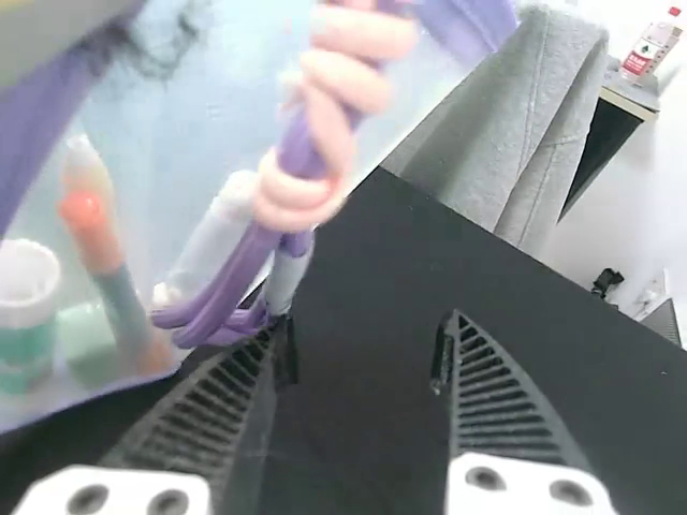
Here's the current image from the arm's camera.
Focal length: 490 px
Q1. Find the depth of point (376, 182).
A1. 0.452m

Q2. How far from the camera would you say point (308, 276) is?
A2. 0.328m

Q3. is point (561, 402) behind point (453, 165) depth-wise
Yes or no?
A3. no

Q4. Would you say point (59, 425) sits under 0.4m away from the camera? Yes or no?
A4. yes

Q5. In terms of distance to the camera, which is greater: point (349, 250) or point (350, 338)?
A5. point (349, 250)

